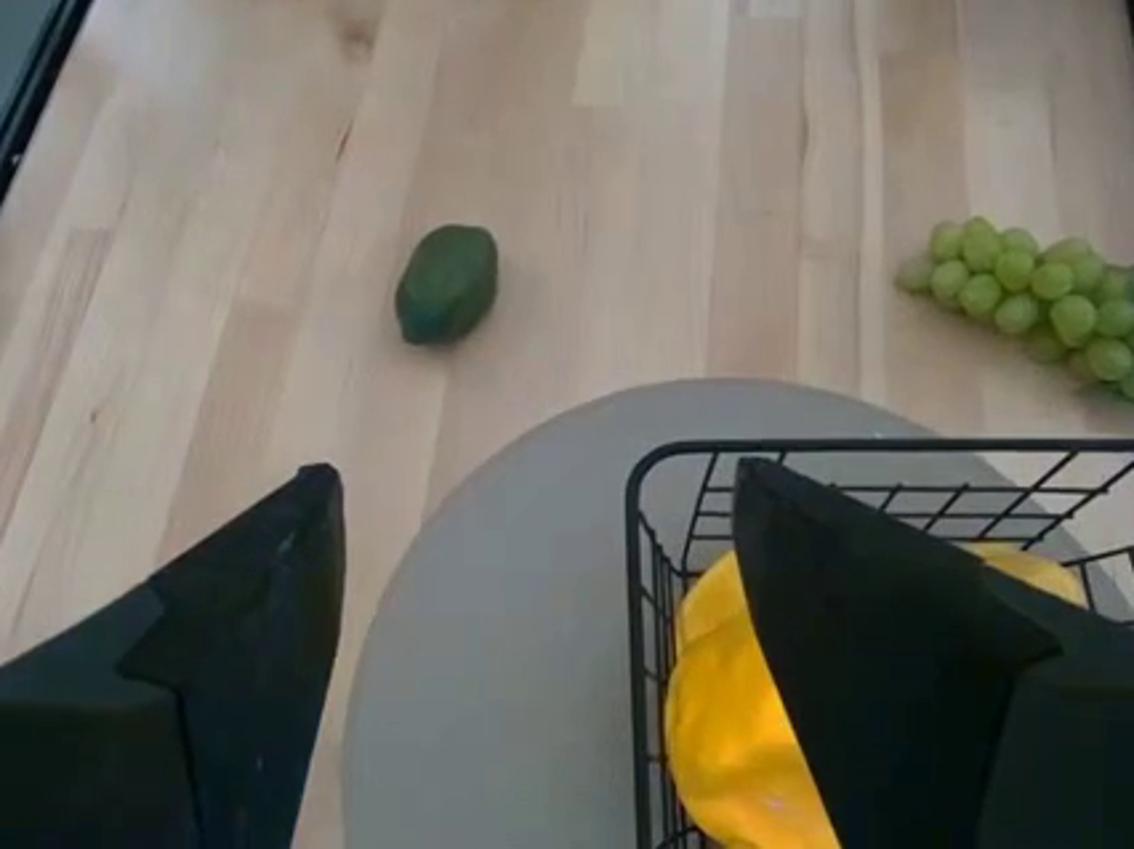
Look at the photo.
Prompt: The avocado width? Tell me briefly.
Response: Somewhere near 2.1 inches.

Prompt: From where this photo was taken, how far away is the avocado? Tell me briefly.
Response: Looks like 18.5 inches.

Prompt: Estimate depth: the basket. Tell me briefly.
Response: Roughly 16.2 inches.

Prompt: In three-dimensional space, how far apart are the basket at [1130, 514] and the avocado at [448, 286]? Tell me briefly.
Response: Just about 13.9 inches.

